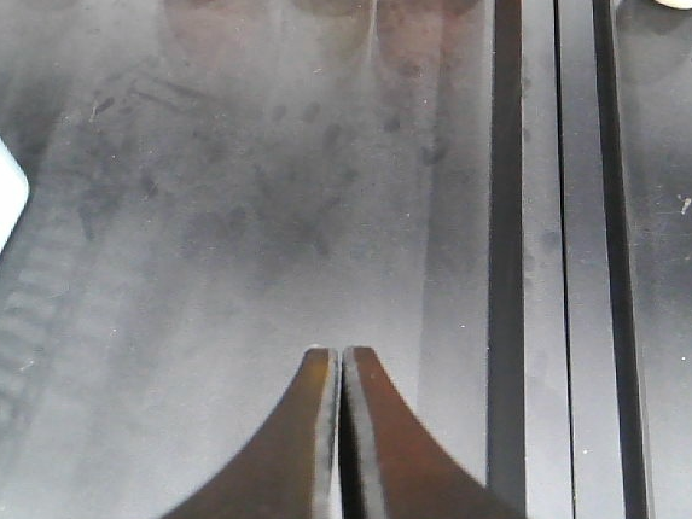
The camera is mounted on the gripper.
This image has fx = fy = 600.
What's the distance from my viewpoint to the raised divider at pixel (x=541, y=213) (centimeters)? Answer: 36.0
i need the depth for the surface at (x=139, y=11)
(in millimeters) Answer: 506
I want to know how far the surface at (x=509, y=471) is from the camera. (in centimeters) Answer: 33.7
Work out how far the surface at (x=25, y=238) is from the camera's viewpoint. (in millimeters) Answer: 416
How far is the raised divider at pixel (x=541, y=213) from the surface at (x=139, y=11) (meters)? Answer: 0.374
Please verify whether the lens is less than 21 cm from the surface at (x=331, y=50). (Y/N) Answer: N.
